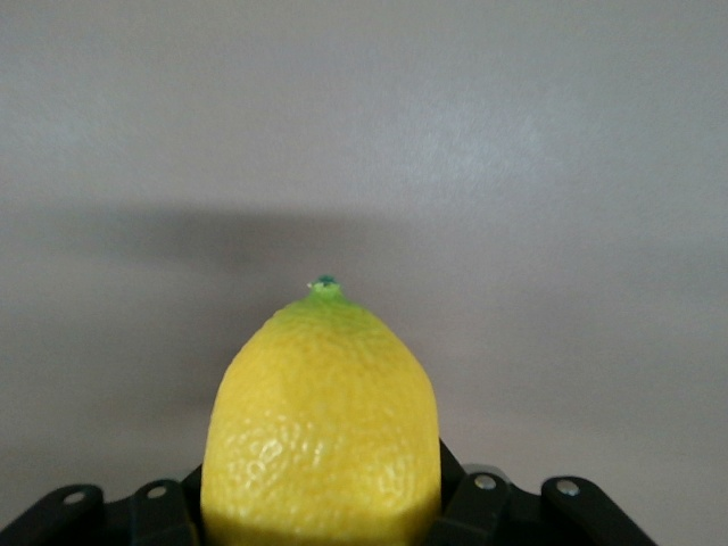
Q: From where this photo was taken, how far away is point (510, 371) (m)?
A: 0.27 meters
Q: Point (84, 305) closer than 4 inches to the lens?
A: nope
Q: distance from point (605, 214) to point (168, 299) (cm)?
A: 26 centimeters
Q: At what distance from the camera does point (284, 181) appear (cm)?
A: 25 centimeters
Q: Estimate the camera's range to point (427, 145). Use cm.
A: 25 centimeters
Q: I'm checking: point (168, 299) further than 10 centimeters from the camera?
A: yep
